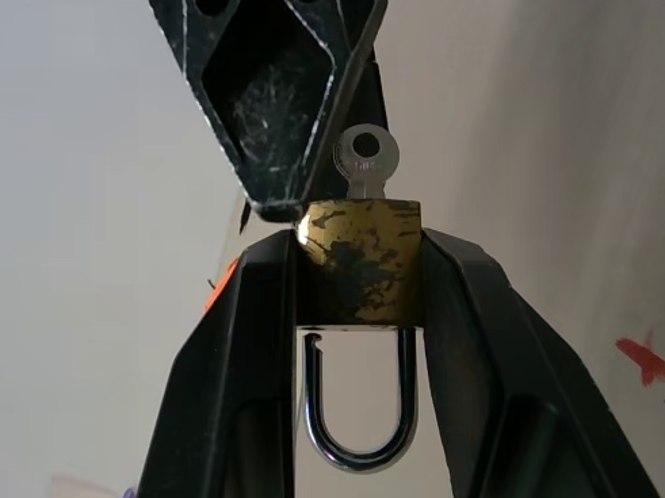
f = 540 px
**I want to know how far the spot at pixel x=638, y=301 is from the camera. In millimeters, please.**
135 millimetres

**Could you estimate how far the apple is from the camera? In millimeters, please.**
I don't see an apple.

**The spot at pixel x=661, y=238: less than 76 millimetres from camera?**
no

**From this vantage point, how far off is the brass padlock? In millimeters, please.**
88 millimetres

**Where in the image do you see the small key, and how far from the camera (in millimeters)?**
x=366, y=156, 97 millimetres

